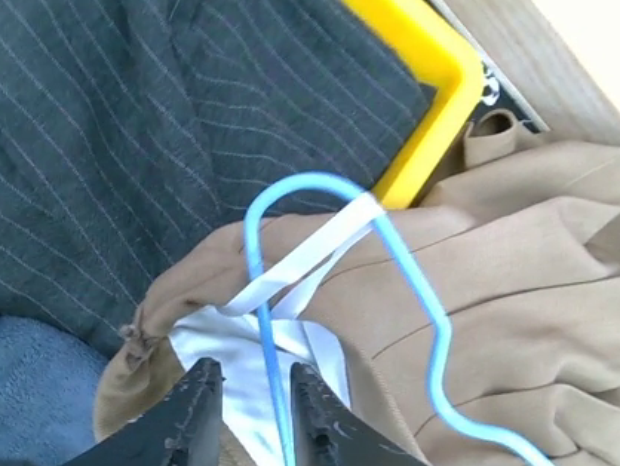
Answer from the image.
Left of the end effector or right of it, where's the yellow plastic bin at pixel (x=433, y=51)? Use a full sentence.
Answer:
To line up with the yellow plastic bin at pixel (x=433, y=51), the gripper must shift right.
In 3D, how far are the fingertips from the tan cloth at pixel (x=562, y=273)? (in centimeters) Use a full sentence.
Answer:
From the end effector fingertips to the tan cloth at pixel (x=562, y=273) it is 19.8cm.
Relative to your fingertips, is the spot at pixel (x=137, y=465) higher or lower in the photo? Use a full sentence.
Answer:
In the photo, the spot at pixel (x=137, y=465) appears lower than the fingertips.
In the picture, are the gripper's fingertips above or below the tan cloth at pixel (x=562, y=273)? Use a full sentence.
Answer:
In the picture, the gripper's fingertips are below the tan cloth at pixel (x=562, y=273).
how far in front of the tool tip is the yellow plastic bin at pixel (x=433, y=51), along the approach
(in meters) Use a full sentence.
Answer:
The axial distance from the jaws to the yellow plastic bin at pixel (x=433, y=51) is 0.178m.
